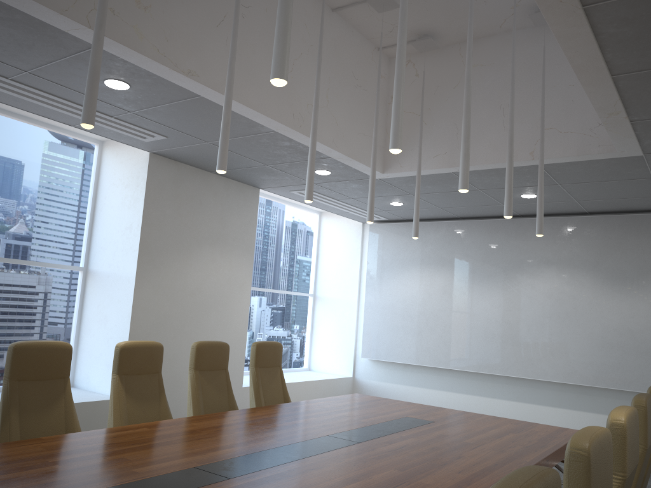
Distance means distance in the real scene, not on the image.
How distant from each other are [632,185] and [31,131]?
717cm

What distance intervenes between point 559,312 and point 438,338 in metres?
1.97

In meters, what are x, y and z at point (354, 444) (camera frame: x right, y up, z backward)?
(0.19, -1.31, -3.69)

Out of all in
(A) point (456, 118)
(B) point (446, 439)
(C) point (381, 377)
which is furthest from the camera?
(C) point (381, 377)

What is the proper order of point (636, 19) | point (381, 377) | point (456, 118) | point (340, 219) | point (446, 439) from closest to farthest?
point (636, 19), point (446, 439), point (456, 118), point (381, 377), point (340, 219)

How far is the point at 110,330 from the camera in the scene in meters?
6.72

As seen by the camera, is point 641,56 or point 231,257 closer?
point 641,56

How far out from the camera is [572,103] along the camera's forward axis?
579 cm

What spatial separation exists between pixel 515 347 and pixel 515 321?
41 centimetres

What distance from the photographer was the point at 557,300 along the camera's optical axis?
843 centimetres

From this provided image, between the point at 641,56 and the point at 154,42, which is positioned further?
the point at 154,42

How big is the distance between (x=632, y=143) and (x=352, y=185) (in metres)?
3.57

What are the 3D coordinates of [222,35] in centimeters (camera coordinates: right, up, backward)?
(-87, 175, -474)

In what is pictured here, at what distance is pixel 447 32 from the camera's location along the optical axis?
6.41m

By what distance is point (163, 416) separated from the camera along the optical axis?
453 centimetres

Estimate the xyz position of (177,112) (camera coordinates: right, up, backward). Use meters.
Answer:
(-1.39, 1.24, -5.29)

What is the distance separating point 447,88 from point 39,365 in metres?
5.13

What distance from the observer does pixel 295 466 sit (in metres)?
3.06

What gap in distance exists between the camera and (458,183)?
725cm

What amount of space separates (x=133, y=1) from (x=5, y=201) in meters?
3.51

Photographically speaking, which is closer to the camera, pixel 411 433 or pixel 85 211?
pixel 411 433

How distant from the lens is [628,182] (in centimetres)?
660

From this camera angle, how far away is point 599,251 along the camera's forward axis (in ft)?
26.9
